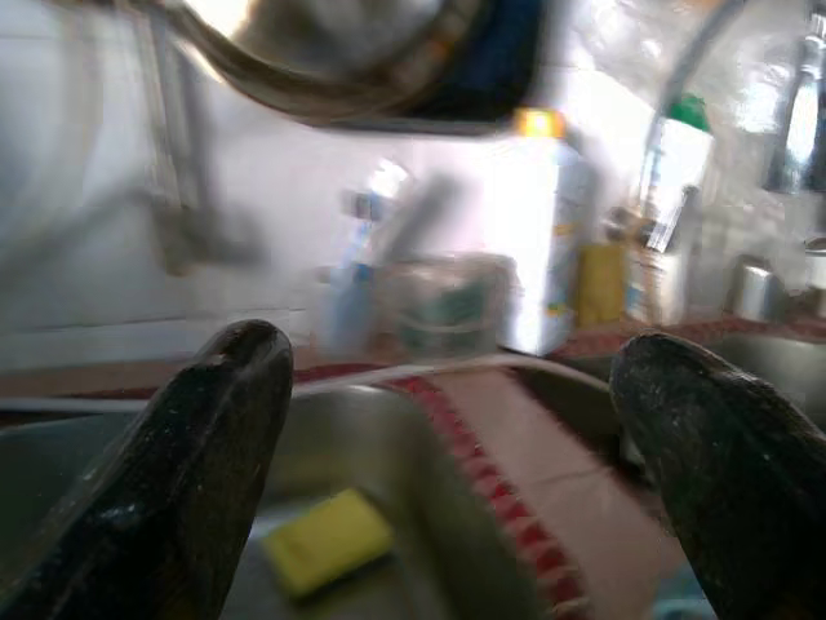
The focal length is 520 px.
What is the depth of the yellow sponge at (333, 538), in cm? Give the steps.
Actual size ≈ 9.6 cm
Endpoints: (276, 568), (379, 514)
Apparent size = √((379 - 276)² + (568 - 514)²) = 116 px
Depth = focal length · actual size / apparent size = 520 · 9.6 / 116 = 43.0 cm
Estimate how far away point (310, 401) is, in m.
0.457
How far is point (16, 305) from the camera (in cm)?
44.6
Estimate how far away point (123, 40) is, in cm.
40.9
